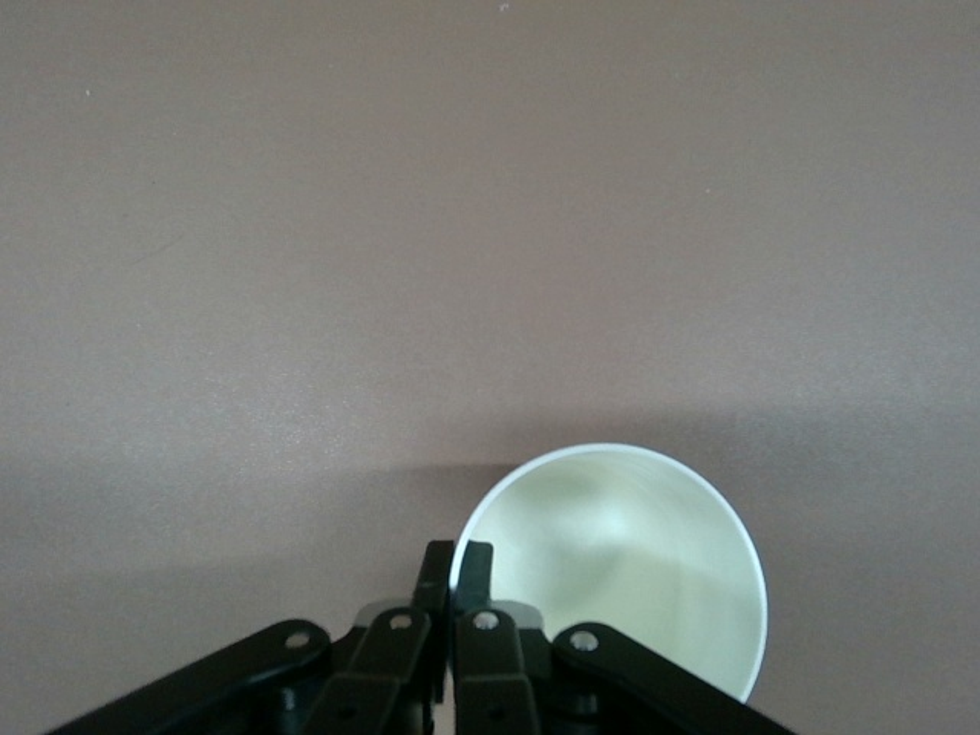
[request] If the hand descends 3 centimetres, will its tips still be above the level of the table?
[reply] Yes.
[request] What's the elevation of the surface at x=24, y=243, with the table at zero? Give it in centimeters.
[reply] Approximately 0.0 centimetres.
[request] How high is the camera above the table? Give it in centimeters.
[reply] Approximately 23.4 centimetres.
